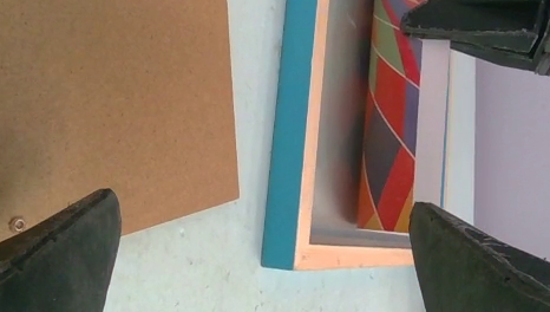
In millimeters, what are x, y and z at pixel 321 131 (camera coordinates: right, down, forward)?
(29, -15, 317)

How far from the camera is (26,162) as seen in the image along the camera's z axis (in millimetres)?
153

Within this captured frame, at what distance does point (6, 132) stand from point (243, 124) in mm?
129

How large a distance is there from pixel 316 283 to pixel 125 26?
214 mm

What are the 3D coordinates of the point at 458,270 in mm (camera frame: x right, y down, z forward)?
(40, 25, 111)

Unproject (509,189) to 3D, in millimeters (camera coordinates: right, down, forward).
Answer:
(381, 55, 828)

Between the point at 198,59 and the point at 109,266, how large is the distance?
0.360ft

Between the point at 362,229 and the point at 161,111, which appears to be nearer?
the point at 161,111

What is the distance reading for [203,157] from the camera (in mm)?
224

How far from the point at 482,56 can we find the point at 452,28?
0.030 m

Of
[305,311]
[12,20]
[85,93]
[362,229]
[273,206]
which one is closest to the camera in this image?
[12,20]

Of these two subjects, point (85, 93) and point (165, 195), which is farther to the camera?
point (165, 195)

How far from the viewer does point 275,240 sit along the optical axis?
0.274 meters

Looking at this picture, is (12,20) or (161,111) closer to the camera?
(12,20)

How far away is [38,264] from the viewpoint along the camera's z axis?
97 mm

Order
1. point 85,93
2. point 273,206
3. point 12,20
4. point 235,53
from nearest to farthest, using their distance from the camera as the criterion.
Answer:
1. point 12,20
2. point 85,93
3. point 235,53
4. point 273,206

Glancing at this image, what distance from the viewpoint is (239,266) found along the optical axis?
25.8 cm

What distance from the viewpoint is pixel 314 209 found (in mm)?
315

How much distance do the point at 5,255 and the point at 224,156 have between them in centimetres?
14.5

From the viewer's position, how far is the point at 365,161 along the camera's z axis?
0.374m

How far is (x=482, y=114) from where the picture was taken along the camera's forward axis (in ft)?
2.784

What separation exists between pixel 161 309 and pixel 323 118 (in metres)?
0.159

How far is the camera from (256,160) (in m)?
0.271
